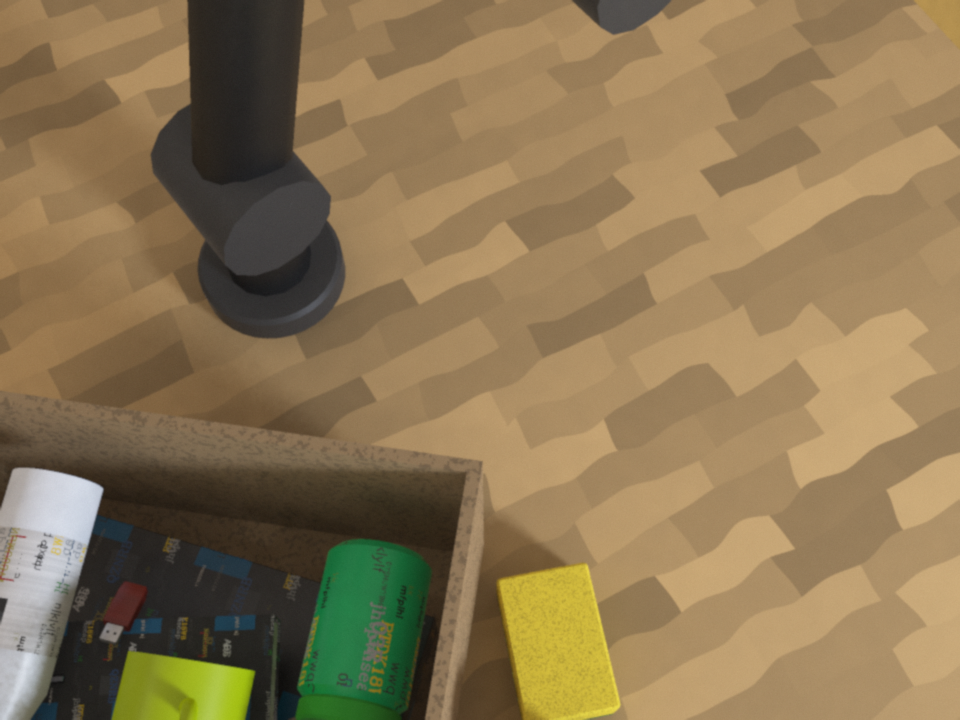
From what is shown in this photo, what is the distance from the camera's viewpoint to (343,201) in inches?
40.95

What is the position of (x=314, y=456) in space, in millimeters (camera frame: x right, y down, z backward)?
(-111, 65, -714)

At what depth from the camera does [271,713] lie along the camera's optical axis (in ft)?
2.383

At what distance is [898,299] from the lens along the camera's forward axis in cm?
99.2

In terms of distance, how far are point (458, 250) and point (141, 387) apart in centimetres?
31.7

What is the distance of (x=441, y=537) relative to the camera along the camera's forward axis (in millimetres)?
855

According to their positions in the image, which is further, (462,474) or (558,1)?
(558,1)

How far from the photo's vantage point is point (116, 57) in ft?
3.660

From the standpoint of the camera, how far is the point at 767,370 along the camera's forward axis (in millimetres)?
963

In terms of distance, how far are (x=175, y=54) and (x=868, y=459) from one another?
79.6 centimetres

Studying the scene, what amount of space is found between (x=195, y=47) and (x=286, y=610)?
419 millimetres

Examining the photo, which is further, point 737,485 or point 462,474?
point 737,485

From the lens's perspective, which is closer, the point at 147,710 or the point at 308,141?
the point at 147,710

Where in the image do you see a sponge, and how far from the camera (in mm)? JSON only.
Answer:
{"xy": [557, 645], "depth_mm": 824}

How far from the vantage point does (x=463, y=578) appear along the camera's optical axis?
66.5 centimetres

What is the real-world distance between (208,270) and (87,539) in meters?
0.319

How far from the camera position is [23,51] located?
111.9 cm

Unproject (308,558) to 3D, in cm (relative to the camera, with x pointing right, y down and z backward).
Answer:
(-14.3, 16.6, -89.1)

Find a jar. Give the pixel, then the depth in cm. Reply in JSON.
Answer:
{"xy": [364, 633], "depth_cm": 68.0}
